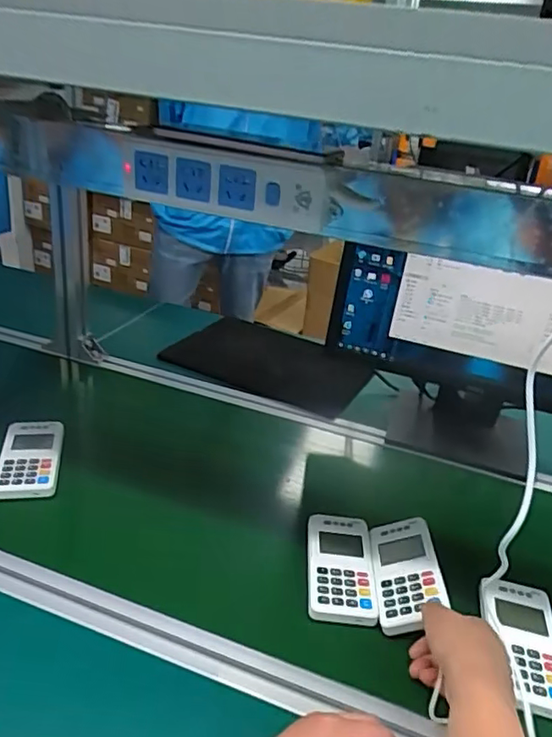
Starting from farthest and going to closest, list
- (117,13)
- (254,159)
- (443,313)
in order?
(443,313) → (254,159) → (117,13)

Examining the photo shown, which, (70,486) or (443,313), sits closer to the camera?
(70,486)

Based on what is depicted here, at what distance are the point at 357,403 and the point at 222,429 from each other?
265 mm

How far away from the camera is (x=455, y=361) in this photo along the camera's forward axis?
86.9 cm

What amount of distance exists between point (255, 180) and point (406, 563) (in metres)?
0.42

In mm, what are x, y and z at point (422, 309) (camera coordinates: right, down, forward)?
(217, -88, 846)

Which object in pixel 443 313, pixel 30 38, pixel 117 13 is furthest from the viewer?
pixel 443 313

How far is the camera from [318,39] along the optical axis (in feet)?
0.98

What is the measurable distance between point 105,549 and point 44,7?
0.59m

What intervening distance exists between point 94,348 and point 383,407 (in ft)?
1.74

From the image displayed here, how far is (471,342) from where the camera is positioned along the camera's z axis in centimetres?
85.4

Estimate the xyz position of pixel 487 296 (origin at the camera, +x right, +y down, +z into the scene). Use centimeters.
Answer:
(30.4, -10.4, 81.7)

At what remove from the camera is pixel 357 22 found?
0.29 meters

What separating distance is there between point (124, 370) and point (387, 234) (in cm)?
63.4

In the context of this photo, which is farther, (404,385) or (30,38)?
(404,385)

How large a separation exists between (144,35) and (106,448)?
2.453 ft

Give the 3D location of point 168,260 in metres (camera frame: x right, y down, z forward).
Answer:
(-0.338, -0.338, 1.779)

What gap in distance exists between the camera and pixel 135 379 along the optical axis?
99.3 centimetres

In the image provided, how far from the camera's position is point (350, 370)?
104.4 centimetres

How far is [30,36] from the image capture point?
0.41 m

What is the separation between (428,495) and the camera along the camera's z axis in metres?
0.90

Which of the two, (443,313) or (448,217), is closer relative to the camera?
(448,217)

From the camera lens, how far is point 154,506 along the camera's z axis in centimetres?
72.3
